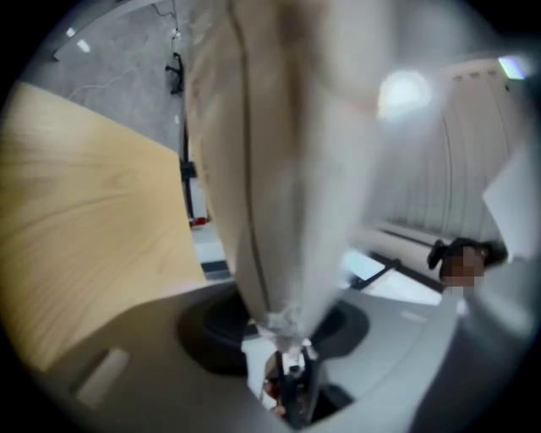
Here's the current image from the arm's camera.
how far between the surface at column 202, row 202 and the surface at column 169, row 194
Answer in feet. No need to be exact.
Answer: About 7 ft
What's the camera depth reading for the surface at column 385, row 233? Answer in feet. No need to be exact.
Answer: About 4 ft
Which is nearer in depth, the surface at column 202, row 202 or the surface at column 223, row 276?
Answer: The surface at column 223, row 276
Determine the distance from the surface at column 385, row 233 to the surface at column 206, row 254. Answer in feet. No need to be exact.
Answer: About 7 ft
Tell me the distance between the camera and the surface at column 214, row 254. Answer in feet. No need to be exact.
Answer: About 4 ft
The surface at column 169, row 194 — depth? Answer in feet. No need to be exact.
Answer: About 1 ft
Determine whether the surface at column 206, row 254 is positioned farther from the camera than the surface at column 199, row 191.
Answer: No
